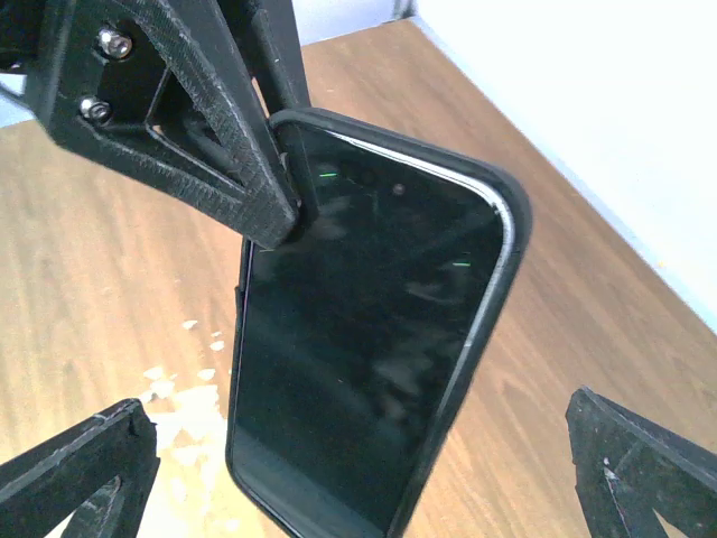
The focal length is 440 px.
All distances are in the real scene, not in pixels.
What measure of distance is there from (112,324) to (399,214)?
0.393m

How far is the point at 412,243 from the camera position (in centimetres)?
10.5

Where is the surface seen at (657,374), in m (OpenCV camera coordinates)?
(0.284, 0.100, 0.415)

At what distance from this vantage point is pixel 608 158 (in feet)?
1.638

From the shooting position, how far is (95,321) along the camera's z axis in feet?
1.340

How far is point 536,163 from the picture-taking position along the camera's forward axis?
544 millimetres

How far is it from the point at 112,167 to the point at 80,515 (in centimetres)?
9.2

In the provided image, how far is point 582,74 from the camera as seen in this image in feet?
1.588

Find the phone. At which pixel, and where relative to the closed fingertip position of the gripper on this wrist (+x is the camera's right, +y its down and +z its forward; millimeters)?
(370, 349), offset (2, -11, 25)

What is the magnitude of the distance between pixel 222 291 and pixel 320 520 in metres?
0.310

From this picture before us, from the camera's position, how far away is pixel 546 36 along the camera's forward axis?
0.505m

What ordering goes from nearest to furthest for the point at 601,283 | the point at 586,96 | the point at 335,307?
the point at 335,307 < the point at 601,283 < the point at 586,96

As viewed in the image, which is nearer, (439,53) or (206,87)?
(206,87)

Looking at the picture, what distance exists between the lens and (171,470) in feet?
1.149

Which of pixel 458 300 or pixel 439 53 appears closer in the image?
pixel 458 300

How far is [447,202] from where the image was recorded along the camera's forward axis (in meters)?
0.097

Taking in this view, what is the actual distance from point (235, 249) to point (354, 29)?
0.477 metres

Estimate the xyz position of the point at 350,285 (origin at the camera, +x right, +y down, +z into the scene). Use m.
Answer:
(-0.003, 0.004, 0.118)
